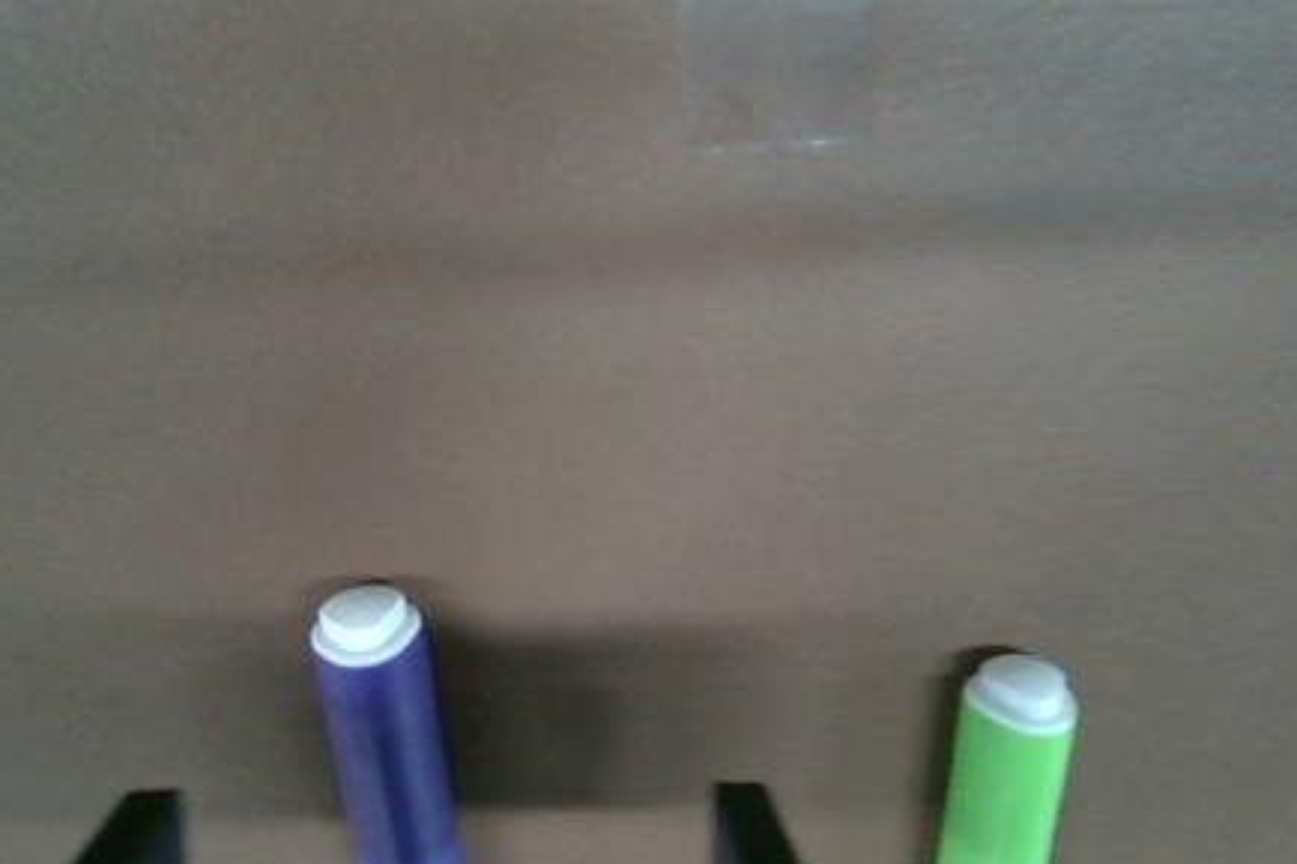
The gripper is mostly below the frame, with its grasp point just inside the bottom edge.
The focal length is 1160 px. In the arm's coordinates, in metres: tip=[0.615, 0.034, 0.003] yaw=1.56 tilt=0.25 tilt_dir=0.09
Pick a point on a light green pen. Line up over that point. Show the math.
Light green pen: pixel (1014, 707)
Spot straight below the gripper: (451, 813)
Gap right in the picture ~ 0.082 m
Gap up in the picture ~ 0.014 m
Picture right, in the arm's axes = (cos(yaw), sin(yaw)) = (cos(1.56), sin(1.56)) = (0.011, 1.000)
Picture up, in the arm's axes = (-sin(yaw), cos(yaw)) = (-1.000, 0.011)
Move = gap right * picture right + gap up * picture up = 0.082 * (0.011, 1.000) + 0.014 * (-1.000, 0.011) = (-0.013, 0.082) m
Target = tip + move = (0.615, 0.034) + (-0.013, 0.082) = (0.602, 0.116) m
Distance to move = sqrt((-0.013)**2 + 0.082**2) = 0.083 m
Lined up before the move (within 0.02 m)? 0.083 >= 0.02, so no
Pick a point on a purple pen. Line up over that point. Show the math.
Purple pen: pixel (372, 647)
Spot straight below the gripper: (451, 813)
Gap right in the picture ~ -0.009 m
Gap up in the picture ~ 0.028 m
Picture right, in the arm's axes = (cos(yaw), sin(yaw)) = (cos(1.56), sin(1.56)) = (0.011, 1.000)
Picture up, in the arm's axes = (-sin(yaw), cos(yaw)) = (-1.000, 0.011)
Move = gap right * picture right + gap up * picture up = -0.009 * (0.011, 1.000) + 0.028 * (-1.000, 0.011) = (-0.028, -0.009) m
Target = tip + move = (0.615, 0.034) + (-0.028, -0.009) = (0.587, 0.025) m
Distance to move = sqrt((-0.028)**2 + (-0.009)**2) = 0.029 m
Lined up before the move (within 0.02 m)? 0.029 >= 0.02, so no
